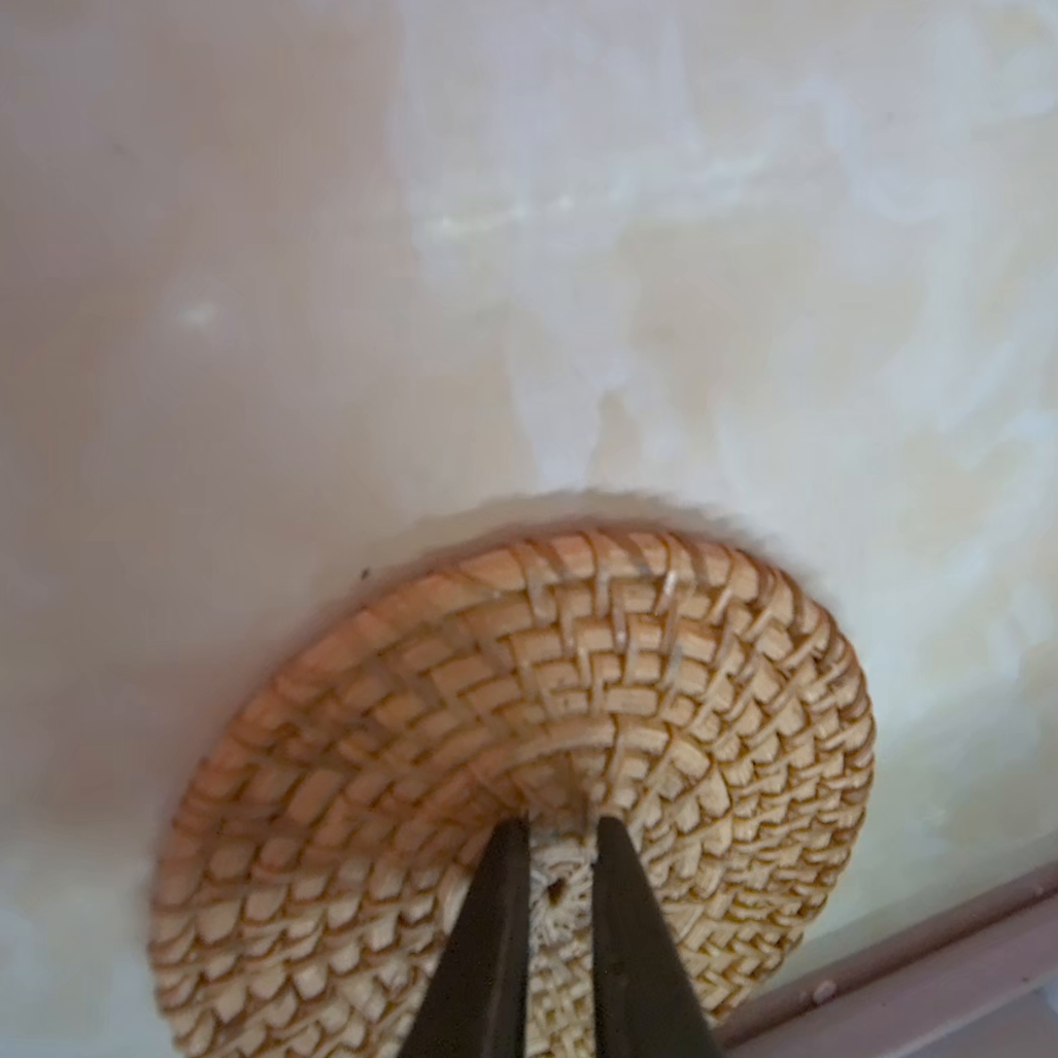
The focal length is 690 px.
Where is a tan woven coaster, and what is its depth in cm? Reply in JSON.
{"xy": [591, 675], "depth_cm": 9.1}
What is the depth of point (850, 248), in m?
0.085
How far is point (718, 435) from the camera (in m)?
0.089
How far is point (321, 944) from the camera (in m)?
0.091
